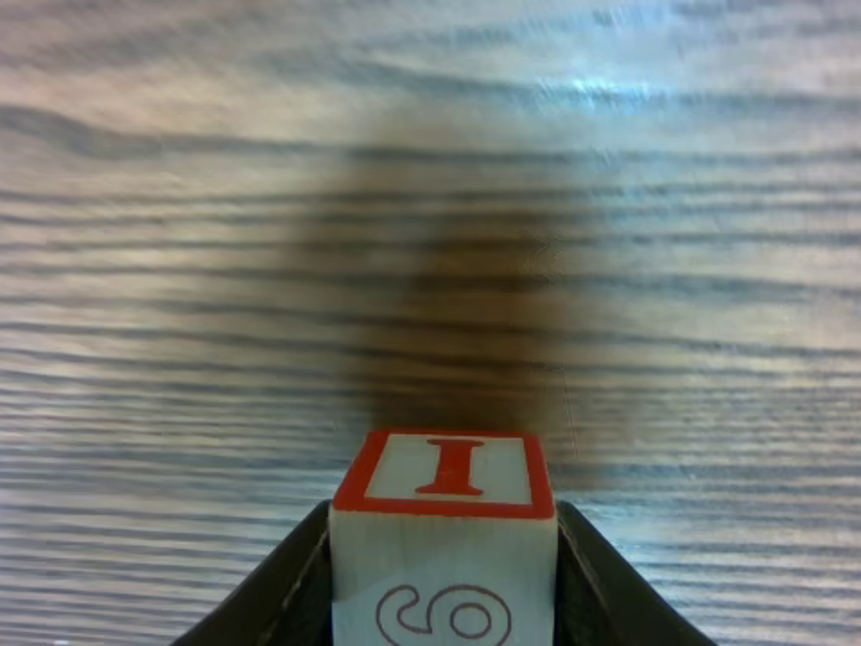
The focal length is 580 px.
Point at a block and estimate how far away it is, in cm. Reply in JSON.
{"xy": [442, 512], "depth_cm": 7.8}
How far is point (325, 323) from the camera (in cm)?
10.8
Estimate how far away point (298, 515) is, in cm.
11.6
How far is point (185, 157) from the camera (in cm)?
10.5
